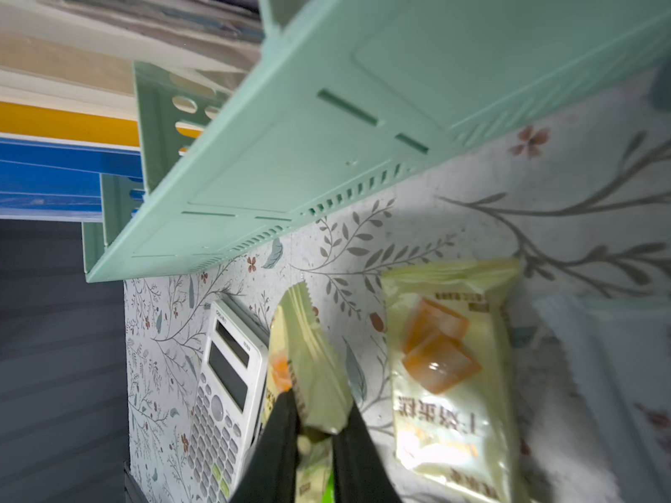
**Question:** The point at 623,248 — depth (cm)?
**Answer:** About 8.8 cm from the camera.

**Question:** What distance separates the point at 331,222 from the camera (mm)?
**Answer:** Roughly 161 mm from the viewpoint.

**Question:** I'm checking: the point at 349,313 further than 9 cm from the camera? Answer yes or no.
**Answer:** Yes

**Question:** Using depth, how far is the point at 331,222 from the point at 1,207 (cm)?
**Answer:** Roughly 19.7 cm.

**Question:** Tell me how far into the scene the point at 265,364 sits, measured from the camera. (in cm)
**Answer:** I'd estimate 18.9 cm.

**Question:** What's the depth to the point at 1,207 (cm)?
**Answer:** Approximately 15.6 cm.

